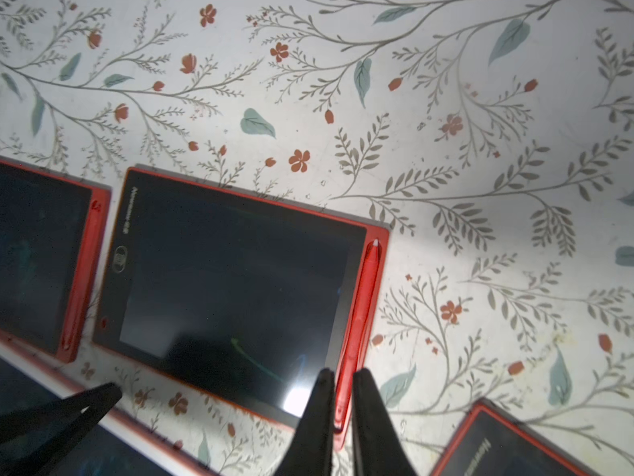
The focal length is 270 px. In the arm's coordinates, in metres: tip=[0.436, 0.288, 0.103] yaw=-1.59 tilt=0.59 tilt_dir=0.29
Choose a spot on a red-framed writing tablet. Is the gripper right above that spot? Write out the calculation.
Red-framed writing tablet: pixel (233, 294)
Where the gripper would land: (376, 324)
Error right in the picture ≈ -0.106 m
Error up in the picture ≈ 0.016 m
Picture right, in the arm's axes = (cos(yaw), sin(yaw)) = (cos(-1.59), sin(-1.59)) = (-0.019, -1.000)
Picture up, in the arm's axes = (-sin(yaw), cos(yaw)) = (1.000, -0.019)
Move = error right * picture right + error up * picture up = -0.106 * (-0.019, -1.000) + 0.016 * (1.000, -0.019) = (0.018, 0.106) m
New position = tip + move = (0.436, 0.288) + (0.018, 0.106) = (0.454, 0.394) m
Distance to move = sqrt(0.018^2 + 0.106^2) = 0.108 m
Lined up (within 0.02 m)? 0.108 >= 0.02, so no
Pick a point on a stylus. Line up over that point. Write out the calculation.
Stylus: pixel (363, 303)
Where the gripper would land: (376, 324)
Error right in the picture ≈ -0.008 m
Error up in the picture ≈ 0.014 m
Picture right, in the arm's axes = (cos(yaw), sin(yaw)) = (cos(-1.59), sin(-1.59)) = (-0.019, -1.000)
Picture up, in the arm's axes = (-sin(yaw), cos(yaw)) = (1.000, -0.019)
Move = error right * picture right + error up * picture up = -0.008 * (-0.019, -1.000) + 0.014 * (1.000, -0.019) = (0.014, 0.008) m
New position = tip + move = (0.436, 0.288) + (0.014, 0.008) = (0.450, 0.296) m
Distance to move = sqrt(0.014^2 + 0.008^2) = 0.016 m
Lined up before the move (within 0.02 m)? 0.016 < 0.02, so yes
